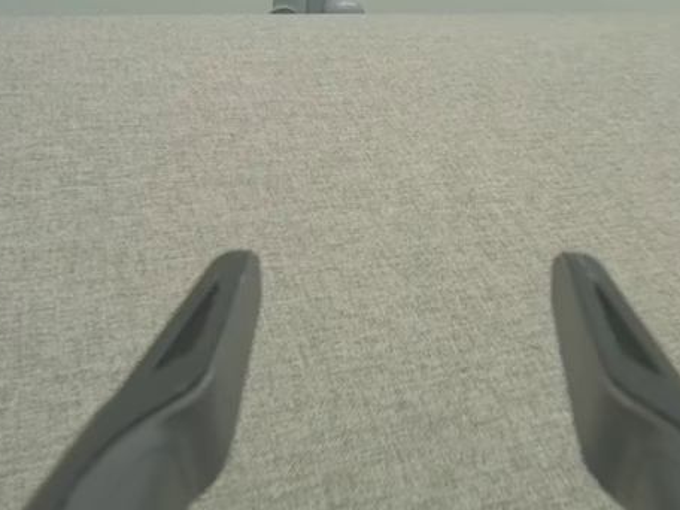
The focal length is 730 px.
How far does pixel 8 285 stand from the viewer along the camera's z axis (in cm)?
18.2

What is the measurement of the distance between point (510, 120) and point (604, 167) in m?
0.04

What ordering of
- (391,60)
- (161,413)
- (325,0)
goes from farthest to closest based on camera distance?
(325,0), (391,60), (161,413)

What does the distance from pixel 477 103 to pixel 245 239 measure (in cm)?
12.2

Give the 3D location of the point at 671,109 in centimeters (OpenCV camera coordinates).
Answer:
(13.9, -6.1, 29.5)

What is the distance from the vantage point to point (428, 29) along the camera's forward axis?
349 millimetres

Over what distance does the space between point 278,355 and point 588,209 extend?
116 mm

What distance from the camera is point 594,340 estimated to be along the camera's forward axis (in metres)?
0.09

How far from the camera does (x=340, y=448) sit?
155 mm

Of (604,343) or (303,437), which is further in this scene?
(303,437)

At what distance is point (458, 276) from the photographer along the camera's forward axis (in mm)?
199

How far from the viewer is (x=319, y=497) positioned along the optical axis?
0.15 m

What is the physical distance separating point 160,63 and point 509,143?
13.8cm

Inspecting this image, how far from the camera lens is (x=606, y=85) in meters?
0.31

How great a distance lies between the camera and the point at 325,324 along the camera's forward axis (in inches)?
7.12

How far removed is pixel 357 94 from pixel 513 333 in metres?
0.13

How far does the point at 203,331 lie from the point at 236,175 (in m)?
0.14

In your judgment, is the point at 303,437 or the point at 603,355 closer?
the point at 603,355

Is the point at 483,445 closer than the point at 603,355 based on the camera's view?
No

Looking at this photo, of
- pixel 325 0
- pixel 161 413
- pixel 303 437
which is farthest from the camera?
pixel 325 0

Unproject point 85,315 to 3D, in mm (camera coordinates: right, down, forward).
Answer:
(-60, 14, 177)

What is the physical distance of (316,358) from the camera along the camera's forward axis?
17.3 centimetres

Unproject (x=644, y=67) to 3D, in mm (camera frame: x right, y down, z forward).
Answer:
(143, -88, 331)
